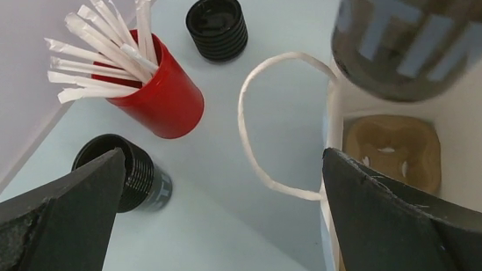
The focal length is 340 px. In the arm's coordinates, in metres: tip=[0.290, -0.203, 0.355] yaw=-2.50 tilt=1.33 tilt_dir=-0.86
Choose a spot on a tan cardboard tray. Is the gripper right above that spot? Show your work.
Tan cardboard tray: pixel (390, 152)
Going straight down, the gripper lands at: (300, 236)
Gap right in the image ~ 0.125 m
Gap up in the image ~ 0.097 m
Image right, in the arm's axes = (cos(yaw), sin(yaw)) = (cos(-2.50), sin(-2.50)) = (-0.801, -0.598)
Image up, in the arm's axes = (-sin(yaw), cos(yaw)) = (0.598, -0.801)
Move = gap right * image right + gap up * image up = 0.125 * (-0.801, -0.598) + 0.097 * (0.598, -0.801) = (-0.042, -0.152) m
Target = tip + move = (0.290, -0.203) + (-0.042, -0.152) = (0.248, -0.355) m
Distance to move = sqrt((-0.042)**2 + (-0.152)**2) = 0.158 m
Lined up (within 0.02 m)? 0.158 >= 0.02, so no
